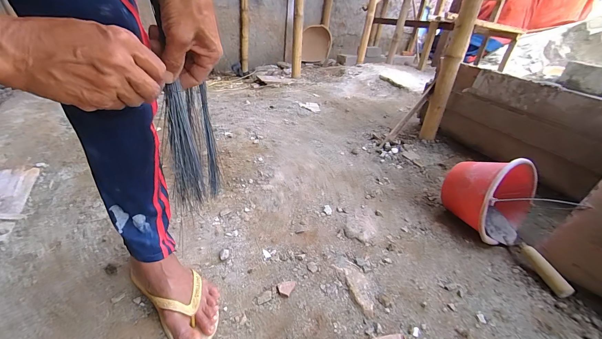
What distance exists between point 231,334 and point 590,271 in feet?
2.702

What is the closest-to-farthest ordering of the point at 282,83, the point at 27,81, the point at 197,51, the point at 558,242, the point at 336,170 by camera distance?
the point at 27,81 → the point at 197,51 → the point at 558,242 → the point at 336,170 → the point at 282,83

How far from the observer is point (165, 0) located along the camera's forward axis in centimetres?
28.0

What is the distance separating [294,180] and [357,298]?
1.461 feet

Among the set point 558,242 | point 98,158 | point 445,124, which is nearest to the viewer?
point 98,158

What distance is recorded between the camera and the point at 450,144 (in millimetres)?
1201

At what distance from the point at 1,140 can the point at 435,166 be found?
5.295ft

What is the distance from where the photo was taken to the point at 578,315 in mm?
597

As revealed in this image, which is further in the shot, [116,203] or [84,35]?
[116,203]

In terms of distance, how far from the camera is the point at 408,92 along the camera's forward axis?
172.8cm

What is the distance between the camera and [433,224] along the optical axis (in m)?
0.795

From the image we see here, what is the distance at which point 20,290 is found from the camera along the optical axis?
527 mm

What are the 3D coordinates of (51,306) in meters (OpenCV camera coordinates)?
(-0.474, 0.261, 0.505)

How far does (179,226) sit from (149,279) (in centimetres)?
21.0

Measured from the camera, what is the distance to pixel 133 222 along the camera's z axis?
466 mm

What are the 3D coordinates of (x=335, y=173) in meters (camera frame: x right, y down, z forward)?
(0.129, 0.016, 0.986)

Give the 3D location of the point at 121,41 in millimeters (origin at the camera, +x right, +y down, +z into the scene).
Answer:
(-170, -120, 250)

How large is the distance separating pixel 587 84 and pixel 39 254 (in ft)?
9.660

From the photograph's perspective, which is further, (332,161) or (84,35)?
(332,161)

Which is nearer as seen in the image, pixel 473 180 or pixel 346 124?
pixel 473 180

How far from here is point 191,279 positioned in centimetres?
53.5

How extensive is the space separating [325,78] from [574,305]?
1941 mm

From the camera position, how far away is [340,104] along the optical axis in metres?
1.642
